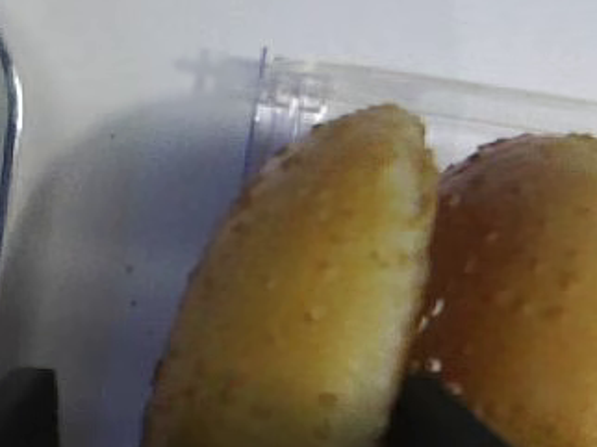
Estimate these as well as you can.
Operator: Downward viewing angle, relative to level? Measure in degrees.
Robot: 85°.
